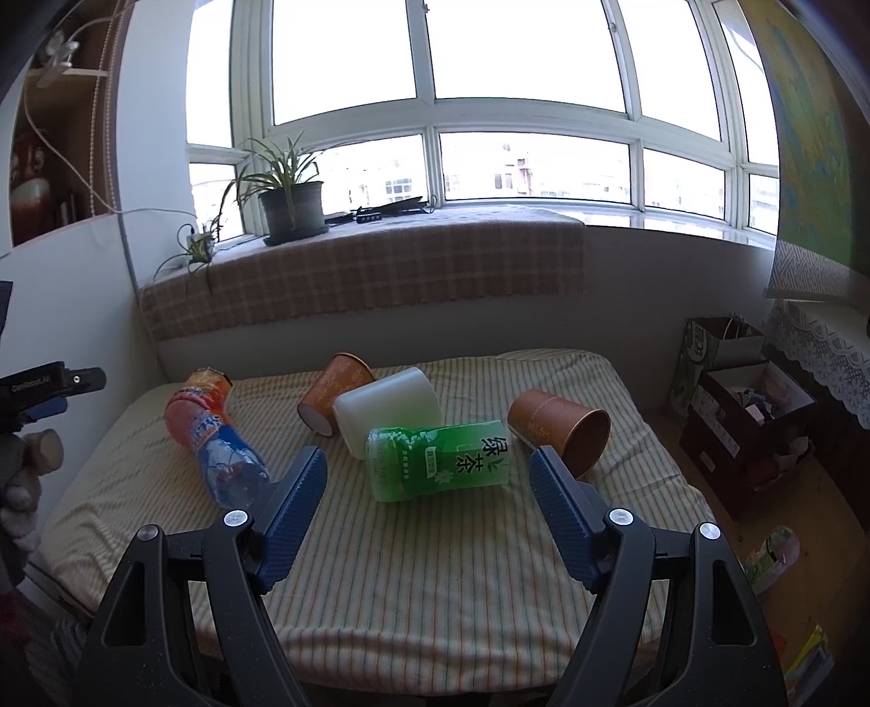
What's the spatial distance between the white cup at 403,398 and the brown paper cup at 542,418?
a: 132mm b: 211mm
a
How long is the green tea bottle physically?
a: 114mm b: 202mm
a
Length of the straight line joining the striped cloth at 445,593 and the green tea bottle at 406,462?
a: 208mm b: 107mm
b
Depth reading at the striped cloth at 445,593?
a: 69mm b: 118mm c: 201mm
c
